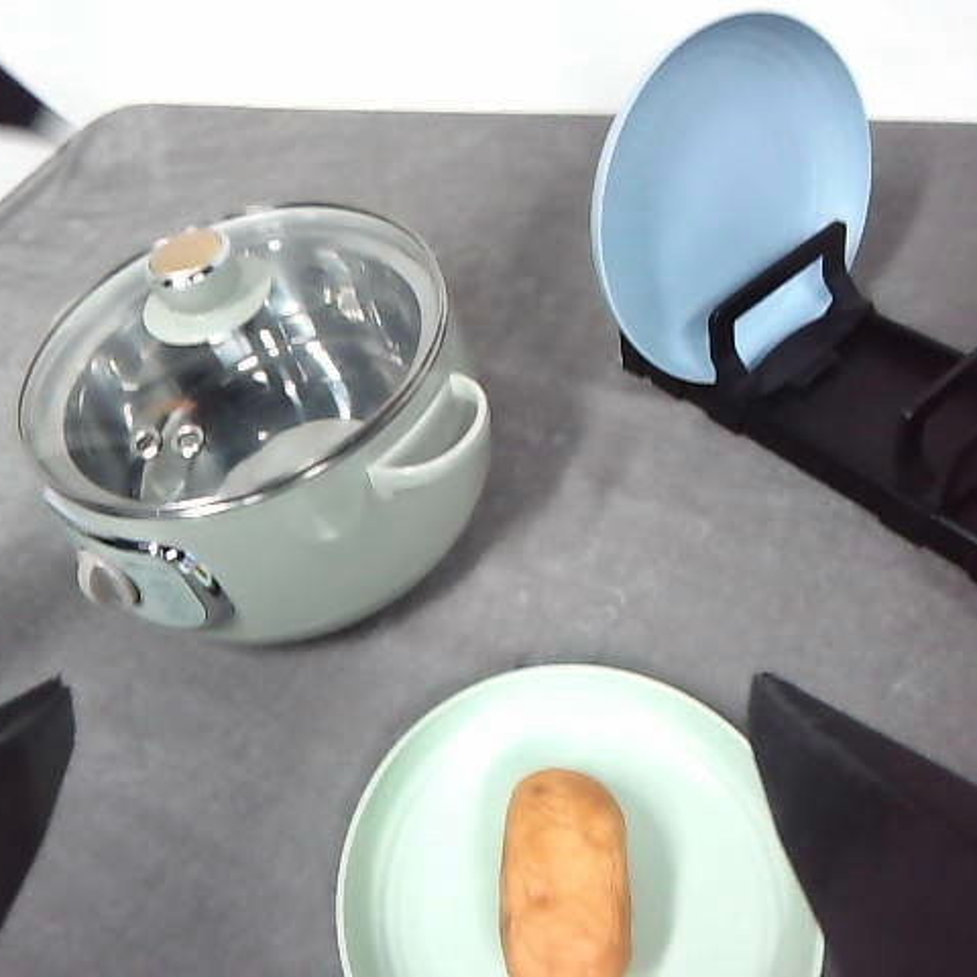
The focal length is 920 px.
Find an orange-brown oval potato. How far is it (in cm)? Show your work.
Pixel: (566, 910)
Opposite edges: (501, 873), (625, 873)
Apparent size = 625 - 501 = 124 px
Real size: about 4.8 cm
Distance = focal length * real size / apparent size = 920 * 4.8 / 124 = 35.6 cm
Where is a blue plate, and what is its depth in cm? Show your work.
Pixel: (739, 151)
Opposite edges: (605, 290), (850, 78)
Apparent size = sqrt((850 - 605)^2 + (290 - 78)^2) = 324 px
Real size: about 19.0 cm
Distance = focal length * real size / apparent size = 920 * 19.0 / 324 = 54.0 cm
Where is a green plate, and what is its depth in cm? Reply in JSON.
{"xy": [721, 910], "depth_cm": 38.3}
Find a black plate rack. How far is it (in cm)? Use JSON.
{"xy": [973, 493], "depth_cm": 46.9}
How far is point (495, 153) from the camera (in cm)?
81.2
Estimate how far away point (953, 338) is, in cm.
55.7
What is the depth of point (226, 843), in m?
0.459
